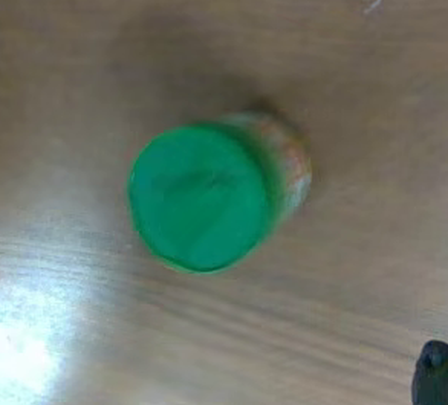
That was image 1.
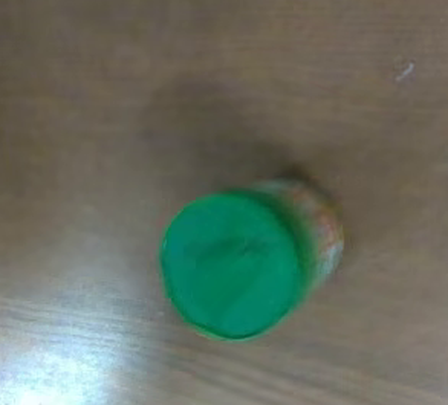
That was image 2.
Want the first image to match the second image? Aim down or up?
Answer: up
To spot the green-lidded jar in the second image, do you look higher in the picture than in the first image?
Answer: no
